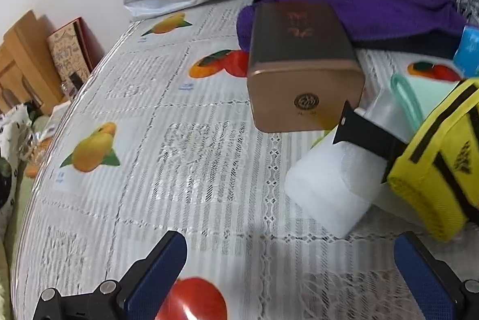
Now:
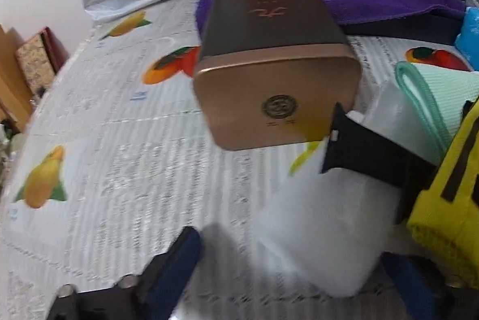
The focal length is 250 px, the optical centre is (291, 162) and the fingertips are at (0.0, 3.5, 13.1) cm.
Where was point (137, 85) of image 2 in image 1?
[184, 78]
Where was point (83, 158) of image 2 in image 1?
[137, 132]
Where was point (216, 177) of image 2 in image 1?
[254, 151]
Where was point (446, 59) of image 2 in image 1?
[443, 72]
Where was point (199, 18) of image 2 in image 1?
[239, 27]
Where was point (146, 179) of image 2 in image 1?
[196, 150]
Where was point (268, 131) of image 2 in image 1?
[297, 119]
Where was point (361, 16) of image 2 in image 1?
[372, 34]
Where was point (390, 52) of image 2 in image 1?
[394, 64]
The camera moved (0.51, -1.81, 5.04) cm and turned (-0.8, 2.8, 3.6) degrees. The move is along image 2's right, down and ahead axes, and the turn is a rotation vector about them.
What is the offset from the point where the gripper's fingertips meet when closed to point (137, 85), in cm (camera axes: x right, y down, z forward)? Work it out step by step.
In image 1: (184, 78)
Lens distortion: too large to triangulate
Depth by eye ~ 18.7 cm
Right of the camera ~ -13.8 cm
Down from the camera ~ -6.8 cm
From the fingertips = (right, down, depth) - fingertips = (-13.8, -6.8, 18.7) - (0.0, 3.5, 13.1) = (-13.8, -10.3, 5.6) cm
Would closing now pinch that exact spot? no
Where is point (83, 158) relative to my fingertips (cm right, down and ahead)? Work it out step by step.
In image 1: (137, 132)
Lens distortion: too large to triangulate
Depth by eye ~ 14.8 cm
Right of the camera ~ -16.5 cm
Down from the camera ~ -0.3 cm
From the fingertips = (right, down, depth) - fingertips = (-16.5, -0.3, 14.8) - (0.0, 3.5, 13.1) = (-16.5, -3.8, 1.7) cm
Would closing now pinch that exact spot? no
